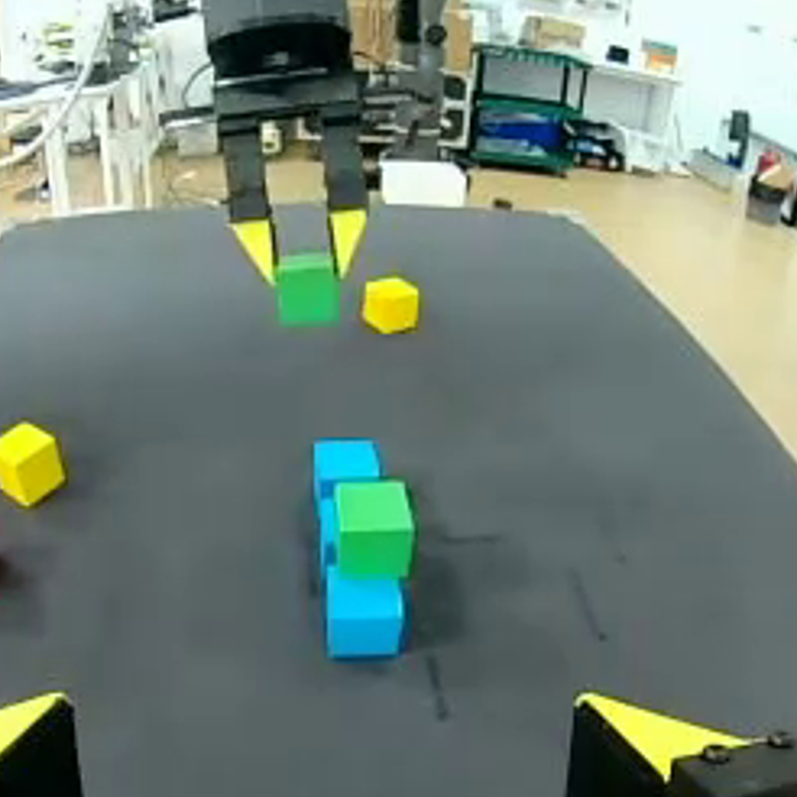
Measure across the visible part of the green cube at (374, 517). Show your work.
True span ≈ 4.0 cm
Edges: (374, 481), (374, 575)
Span in pixels = 575 - 481 = 94 px
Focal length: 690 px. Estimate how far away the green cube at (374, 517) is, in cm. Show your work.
Depth = focal length × true span / span in pixels = 690 × 4.0 / 94 = 29.4 cm
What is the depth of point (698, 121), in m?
4.016
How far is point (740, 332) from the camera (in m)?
2.316
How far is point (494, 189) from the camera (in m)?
3.445
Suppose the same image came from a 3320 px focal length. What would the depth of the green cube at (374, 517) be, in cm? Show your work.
Depth = focal length × true span / span in pixels = 3320 × 4.0 / 94 = 141.3 cm
